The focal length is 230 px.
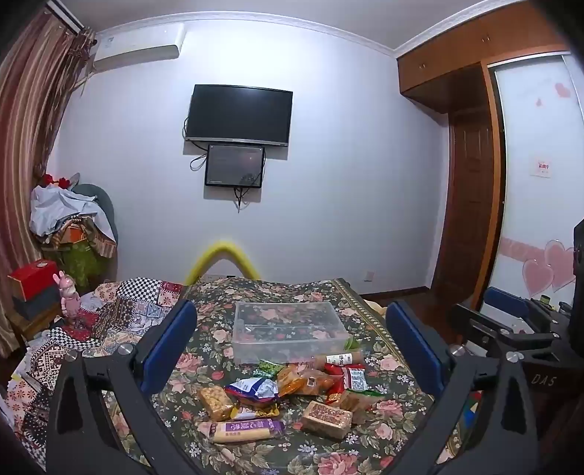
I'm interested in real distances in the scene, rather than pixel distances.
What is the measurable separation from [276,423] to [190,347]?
11.17 inches

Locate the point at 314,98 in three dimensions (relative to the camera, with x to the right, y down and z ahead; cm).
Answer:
(18.0, -108.4, 154.2)

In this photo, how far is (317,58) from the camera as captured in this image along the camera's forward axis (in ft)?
4.78

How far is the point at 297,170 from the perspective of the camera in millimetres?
1644

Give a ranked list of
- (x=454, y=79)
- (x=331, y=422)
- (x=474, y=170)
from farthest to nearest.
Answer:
(x=474, y=170)
(x=454, y=79)
(x=331, y=422)

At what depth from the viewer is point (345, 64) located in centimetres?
151.9

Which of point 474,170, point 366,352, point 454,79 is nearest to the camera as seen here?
point 366,352

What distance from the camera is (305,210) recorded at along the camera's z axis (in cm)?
172.2

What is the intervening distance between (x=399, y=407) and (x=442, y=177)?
7.973 feet

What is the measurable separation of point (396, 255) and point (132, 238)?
2.33 metres

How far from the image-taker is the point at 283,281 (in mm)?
1805

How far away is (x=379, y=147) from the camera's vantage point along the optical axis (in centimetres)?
176.1

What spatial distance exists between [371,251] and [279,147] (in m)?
1.19

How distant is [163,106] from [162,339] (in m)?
1.82

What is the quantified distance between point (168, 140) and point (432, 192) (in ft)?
8.06

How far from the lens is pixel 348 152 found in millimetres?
1705

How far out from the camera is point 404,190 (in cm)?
191.6

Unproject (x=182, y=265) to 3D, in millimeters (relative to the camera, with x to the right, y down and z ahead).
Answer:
(-829, 215, 1575)

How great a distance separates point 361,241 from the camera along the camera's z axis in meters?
1.91

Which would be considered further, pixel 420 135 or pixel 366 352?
pixel 420 135

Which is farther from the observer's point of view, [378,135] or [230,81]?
[378,135]

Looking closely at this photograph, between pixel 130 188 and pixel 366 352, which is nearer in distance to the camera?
pixel 366 352

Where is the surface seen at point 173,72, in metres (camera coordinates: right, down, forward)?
(-0.917, -1.264, 1.231)
